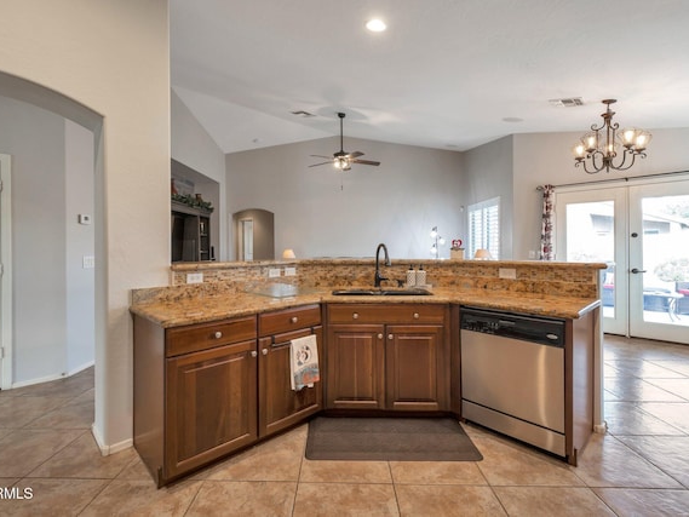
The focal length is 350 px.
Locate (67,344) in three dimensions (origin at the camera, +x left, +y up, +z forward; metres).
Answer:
(2.66, -0.83, 3.29)

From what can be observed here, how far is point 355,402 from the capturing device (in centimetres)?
248

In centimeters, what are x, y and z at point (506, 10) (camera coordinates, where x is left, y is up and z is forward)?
(-120, 184, 265)

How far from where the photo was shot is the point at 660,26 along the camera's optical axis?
2751mm

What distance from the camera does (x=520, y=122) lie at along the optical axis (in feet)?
16.6

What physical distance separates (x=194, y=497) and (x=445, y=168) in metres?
6.69

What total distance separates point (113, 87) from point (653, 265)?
6.22 meters

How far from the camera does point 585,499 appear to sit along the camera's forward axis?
1.75m

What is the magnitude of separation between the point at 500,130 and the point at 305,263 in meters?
4.13

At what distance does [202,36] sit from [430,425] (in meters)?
3.70

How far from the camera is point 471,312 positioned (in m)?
2.35

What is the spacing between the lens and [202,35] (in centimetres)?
309

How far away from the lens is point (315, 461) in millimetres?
2024

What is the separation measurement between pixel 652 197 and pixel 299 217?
5.33 metres

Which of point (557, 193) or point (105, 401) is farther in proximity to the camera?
point (557, 193)

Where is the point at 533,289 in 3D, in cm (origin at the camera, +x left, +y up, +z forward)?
(-138, -23, 263)

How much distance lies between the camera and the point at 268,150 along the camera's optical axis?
6925 millimetres

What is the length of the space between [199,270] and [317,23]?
2.18 metres

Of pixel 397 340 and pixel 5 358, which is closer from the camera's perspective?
pixel 397 340

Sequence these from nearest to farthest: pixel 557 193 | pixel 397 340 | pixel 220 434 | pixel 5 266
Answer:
pixel 220 434
pixel 397 340
pixel 5 266
pixel 557 193

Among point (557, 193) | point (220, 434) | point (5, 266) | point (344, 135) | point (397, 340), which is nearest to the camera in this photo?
point (220, 434)

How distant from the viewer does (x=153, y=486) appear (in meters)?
1.79

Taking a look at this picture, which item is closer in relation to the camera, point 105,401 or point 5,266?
point 105,401
